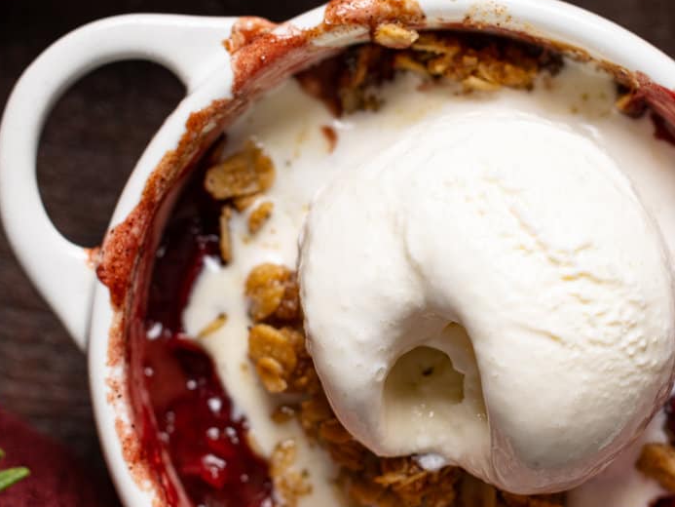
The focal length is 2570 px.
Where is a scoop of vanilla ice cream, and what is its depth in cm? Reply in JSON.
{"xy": [492, 299], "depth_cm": 33.4}
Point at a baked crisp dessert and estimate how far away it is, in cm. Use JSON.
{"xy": [424, 497], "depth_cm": 35.6}
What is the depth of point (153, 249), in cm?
35.9
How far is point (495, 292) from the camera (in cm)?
33.4
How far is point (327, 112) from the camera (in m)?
0.359
